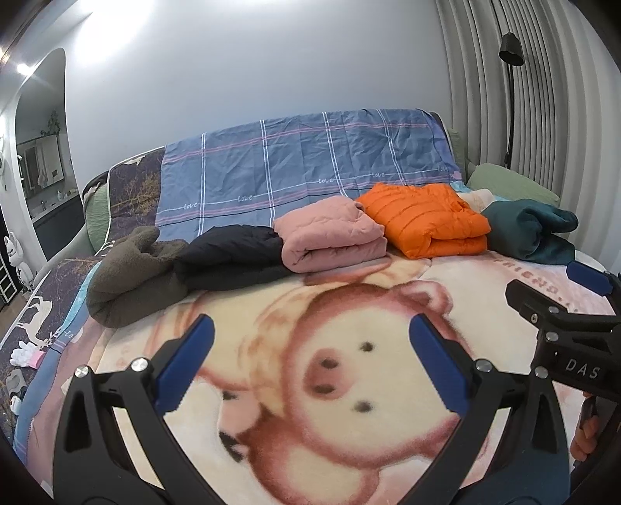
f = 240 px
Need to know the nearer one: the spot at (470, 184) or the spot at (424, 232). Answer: The closer one is the spot at (424, 232).
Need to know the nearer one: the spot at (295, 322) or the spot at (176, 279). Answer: The closer one is the spot at (295, 322).
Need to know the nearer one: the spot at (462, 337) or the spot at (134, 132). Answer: The closer one is the spot at (462, 337).
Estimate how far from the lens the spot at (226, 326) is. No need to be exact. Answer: 37 centimetres.
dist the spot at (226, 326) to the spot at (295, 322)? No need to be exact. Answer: Around 12 centimetres.
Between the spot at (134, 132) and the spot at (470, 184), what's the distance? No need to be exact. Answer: It's about 194 centimetres.
